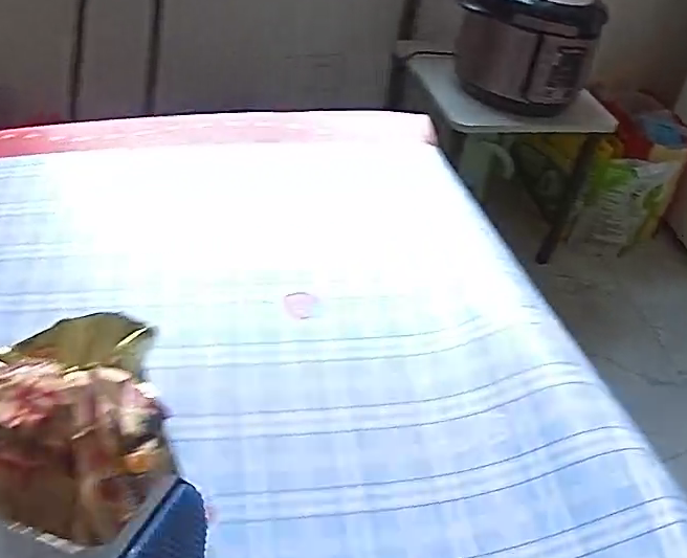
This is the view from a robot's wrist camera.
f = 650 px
What distance separates pixel (646, 461) from pixel (184, 73), in cm? Round it. Write numbers in words.
One hundred thirty-one centimetres.

For pixel (380, 449) and pixel (217, 146), whose distance to the camera is larger?
Pixel (217, 146).

Has pixel (646, 461) got more than 49 centimetres of space between it and the camera? True or false?
False.

